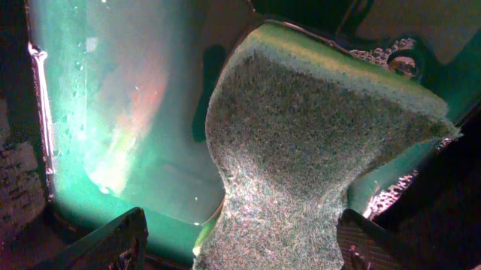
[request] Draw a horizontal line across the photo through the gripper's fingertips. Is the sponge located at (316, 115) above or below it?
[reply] above
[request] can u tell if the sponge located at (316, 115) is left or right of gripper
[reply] right
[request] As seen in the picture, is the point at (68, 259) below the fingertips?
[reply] yes
